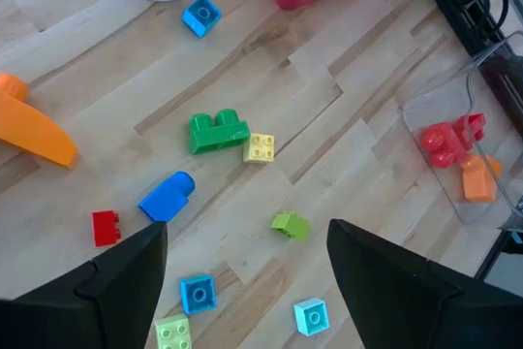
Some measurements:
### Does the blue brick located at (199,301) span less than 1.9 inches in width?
yes

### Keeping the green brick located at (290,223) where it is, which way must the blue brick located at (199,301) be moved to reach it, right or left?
right

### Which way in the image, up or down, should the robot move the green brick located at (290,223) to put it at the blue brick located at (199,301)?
down

